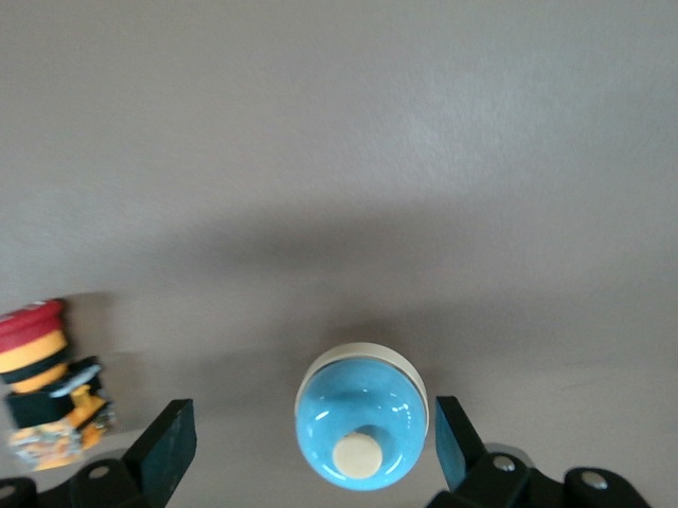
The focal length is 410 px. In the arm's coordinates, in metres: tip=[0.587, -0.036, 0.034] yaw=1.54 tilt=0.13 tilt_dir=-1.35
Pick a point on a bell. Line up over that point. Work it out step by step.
Bell: pixel (362, 422)
Going straight down, the gripper lands at: (319, 388)
Gap right in the picture ≈ 0.019 m
Gap up in the picture ≈ -0.009 m
Picture right, in the arm's axes = (cos(yaw), sin(yaw)) = (cos(1.54), sin(1.54)) = (0.031, 1.000)
Picture up, in the arm's axes = (-sin(yaw), cos(yaw)) = (-1.000, 0.031)
Move = gap right * picture right + gap up * picture up = 0.019 * (0.031, 1.000) + (-0.009) * (-1.000, 0.031) = (0.010, 0.019) m
Goal = tip + move = (0.587, -0.036) + (0.010, 0.019) = (0.597, -0.017) m
Length of the move = sqrt(0.010^2 + 0.019^2) = 0.021 m
Already lined up (within 0.02 m)? 0.021 >= 0.02, so no
